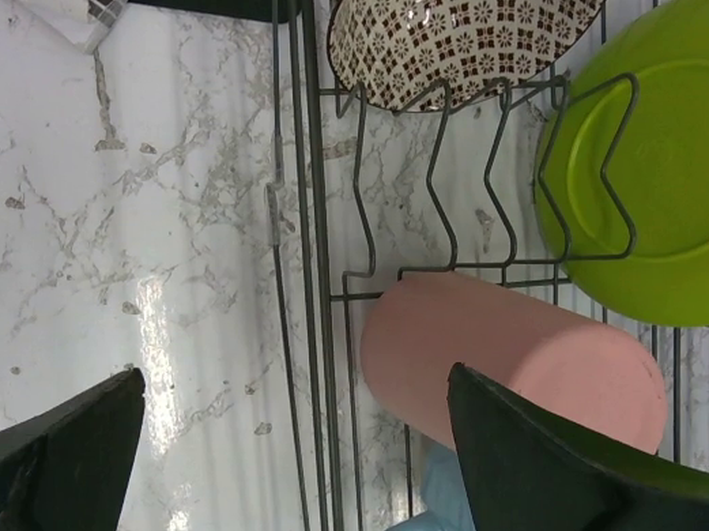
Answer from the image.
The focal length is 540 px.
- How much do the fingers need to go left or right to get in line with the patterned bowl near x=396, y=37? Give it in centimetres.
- 5.1 centimetres right, roughly.
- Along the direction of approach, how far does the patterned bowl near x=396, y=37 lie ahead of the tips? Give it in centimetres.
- Around 20.1 centimetres to go.
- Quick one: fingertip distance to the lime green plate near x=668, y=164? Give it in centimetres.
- About 20.6 centimetres.
